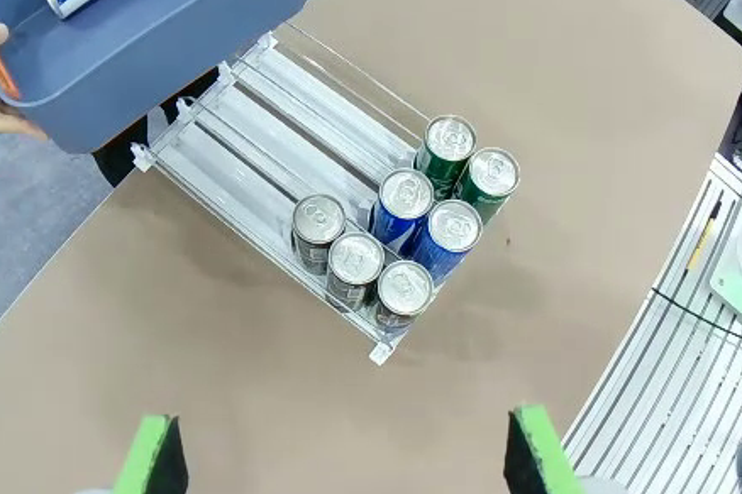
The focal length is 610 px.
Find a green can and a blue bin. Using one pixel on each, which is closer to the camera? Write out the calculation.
Green can: at (492, 176), depth ≈ 57.8 cm
Blue bin: at (48, 75), depth ≈ 51.3 cm
Compare the depths: 51.3 < 57.8
Closer to the camera: blue bin
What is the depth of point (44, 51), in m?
0.520
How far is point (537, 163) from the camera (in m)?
0.745
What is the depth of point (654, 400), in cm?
79.0
